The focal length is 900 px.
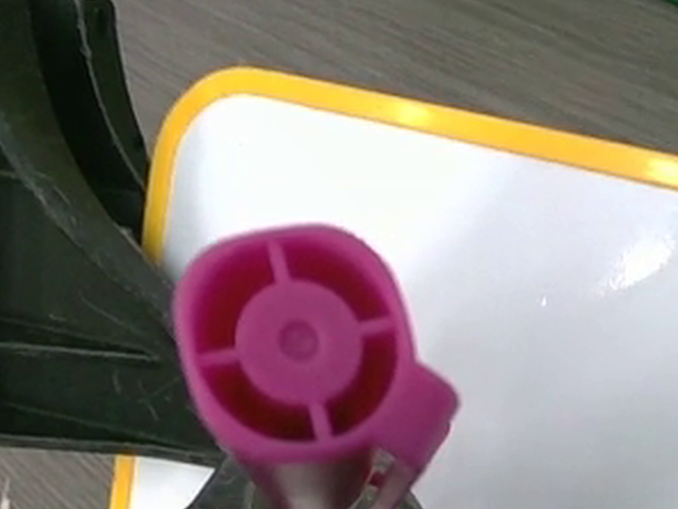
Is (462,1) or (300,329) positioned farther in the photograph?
(462,1)

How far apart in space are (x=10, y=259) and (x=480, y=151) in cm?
10.4

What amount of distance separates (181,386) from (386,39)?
0.945 ft

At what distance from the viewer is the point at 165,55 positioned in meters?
0.492

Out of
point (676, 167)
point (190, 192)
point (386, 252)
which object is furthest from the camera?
point (190, 192)

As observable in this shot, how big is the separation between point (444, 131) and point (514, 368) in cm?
4.9

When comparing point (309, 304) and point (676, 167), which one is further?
point (676, 167)

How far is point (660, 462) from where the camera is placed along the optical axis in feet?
0.534

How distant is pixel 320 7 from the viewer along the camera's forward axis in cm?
47.3

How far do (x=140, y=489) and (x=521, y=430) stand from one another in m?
0.105

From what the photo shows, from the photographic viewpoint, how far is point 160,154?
213mm

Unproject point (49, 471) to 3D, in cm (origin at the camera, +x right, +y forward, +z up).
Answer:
(-12.7, 38.2, -9.5)

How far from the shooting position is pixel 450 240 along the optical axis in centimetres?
18.1

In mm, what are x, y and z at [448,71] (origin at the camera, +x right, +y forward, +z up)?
(51, 426, 84)

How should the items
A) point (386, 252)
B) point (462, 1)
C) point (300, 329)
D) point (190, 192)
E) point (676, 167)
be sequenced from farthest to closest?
point (462, 1) → point (190, 192) → point (386, 252) → point (676, 167) → point (300, 329)

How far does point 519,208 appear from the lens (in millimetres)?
174

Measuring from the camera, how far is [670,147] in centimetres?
37.2

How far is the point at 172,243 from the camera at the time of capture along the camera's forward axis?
0.215 m

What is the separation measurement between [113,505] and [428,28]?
0.959 feet

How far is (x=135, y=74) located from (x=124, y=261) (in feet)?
1.052

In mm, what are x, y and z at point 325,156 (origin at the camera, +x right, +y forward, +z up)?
(-3, 194, 20)

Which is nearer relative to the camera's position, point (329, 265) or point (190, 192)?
point (329, 265)

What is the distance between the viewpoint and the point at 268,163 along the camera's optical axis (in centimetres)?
20.1
